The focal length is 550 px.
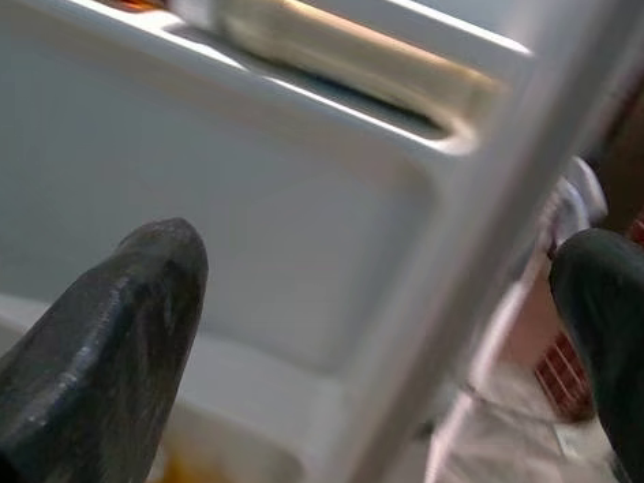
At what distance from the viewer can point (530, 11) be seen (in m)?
0.221

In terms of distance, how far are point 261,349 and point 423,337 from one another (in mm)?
139

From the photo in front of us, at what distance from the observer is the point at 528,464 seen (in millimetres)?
1189

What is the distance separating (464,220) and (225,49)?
13.1cm

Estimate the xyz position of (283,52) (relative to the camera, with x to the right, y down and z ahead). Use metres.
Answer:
(-0.017, -0.084, 0.240)

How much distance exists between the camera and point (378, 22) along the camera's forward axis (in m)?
0.218

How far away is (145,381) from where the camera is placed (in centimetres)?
7.5

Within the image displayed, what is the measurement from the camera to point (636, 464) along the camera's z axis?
77mm

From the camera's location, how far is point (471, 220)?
0.768 ft

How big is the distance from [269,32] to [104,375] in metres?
0.205

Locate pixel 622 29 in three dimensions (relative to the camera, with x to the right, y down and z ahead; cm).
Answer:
(11.1, -7.9, 19.5)

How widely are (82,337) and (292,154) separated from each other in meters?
0.227

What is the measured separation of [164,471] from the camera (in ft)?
1.448

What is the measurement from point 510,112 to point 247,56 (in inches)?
4.64

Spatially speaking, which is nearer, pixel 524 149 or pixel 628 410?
pixel 628 410

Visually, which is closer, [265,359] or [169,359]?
[169,359]

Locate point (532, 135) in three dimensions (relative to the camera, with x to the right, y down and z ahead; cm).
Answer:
(8.2, -4.1, 21.0)

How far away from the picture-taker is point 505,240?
9.58 inches

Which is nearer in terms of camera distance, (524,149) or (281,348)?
(524,149)

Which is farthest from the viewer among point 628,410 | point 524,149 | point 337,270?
point 337,270

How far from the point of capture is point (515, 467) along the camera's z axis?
3.842 feet

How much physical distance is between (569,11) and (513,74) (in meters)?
0.029

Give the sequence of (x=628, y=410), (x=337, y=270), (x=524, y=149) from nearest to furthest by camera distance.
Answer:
1. (x=628, y=410)
2. (x=524, y=149)
3. (x=337, y=270)
